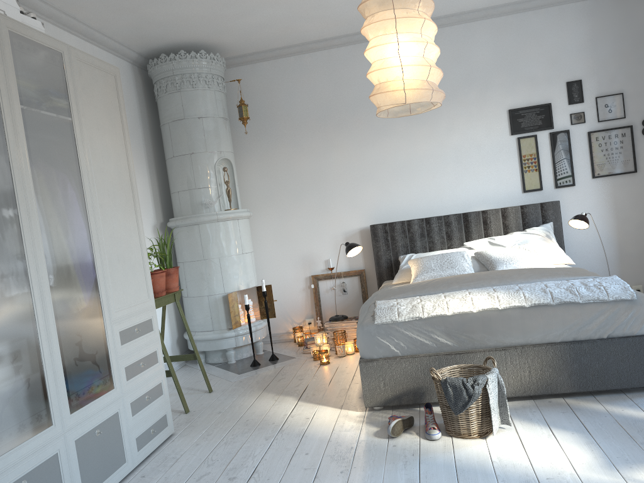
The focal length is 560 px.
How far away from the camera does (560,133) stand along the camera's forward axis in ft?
16.4

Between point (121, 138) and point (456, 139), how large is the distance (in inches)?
123

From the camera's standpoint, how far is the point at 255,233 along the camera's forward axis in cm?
555

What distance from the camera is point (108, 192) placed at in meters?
2.96

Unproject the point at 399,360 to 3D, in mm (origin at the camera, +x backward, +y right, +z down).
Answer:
(-3187, 444, 623)

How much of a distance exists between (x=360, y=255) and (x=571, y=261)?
1.86m

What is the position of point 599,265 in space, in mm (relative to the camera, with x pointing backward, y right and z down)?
(-5026, 2497, 126)

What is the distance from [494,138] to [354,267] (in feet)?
5.78

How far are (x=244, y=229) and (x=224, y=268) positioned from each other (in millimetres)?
416

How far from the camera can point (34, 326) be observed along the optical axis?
10.6ft

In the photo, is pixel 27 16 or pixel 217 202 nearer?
pixel 27 16

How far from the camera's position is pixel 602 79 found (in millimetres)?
4902

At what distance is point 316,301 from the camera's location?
5447mm

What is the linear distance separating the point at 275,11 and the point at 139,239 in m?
2.25

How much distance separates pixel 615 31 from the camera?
15.9ft

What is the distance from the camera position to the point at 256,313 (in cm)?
518

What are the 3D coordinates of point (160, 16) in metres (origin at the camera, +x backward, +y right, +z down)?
(-4.17, -1.21, -1.76)

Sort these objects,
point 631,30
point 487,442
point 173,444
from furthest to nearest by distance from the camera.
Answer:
point 631,30 → point 173,444 → point 487,442

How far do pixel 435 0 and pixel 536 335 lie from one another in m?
2.99

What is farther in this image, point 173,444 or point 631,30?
point 631,30

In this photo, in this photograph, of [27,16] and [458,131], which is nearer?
[27,16]

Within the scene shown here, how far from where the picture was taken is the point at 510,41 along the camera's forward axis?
16.4ft

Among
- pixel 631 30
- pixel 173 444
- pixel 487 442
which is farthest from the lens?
pixel 631 30
